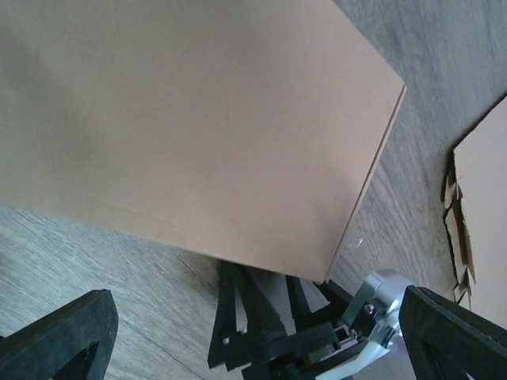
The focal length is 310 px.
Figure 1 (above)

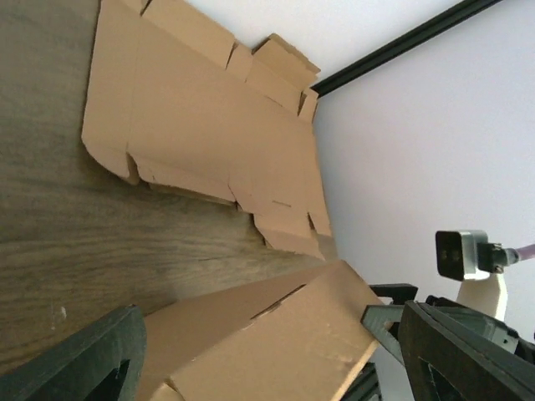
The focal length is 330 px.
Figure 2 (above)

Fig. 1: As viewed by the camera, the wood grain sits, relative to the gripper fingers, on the right.
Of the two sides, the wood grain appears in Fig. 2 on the left.
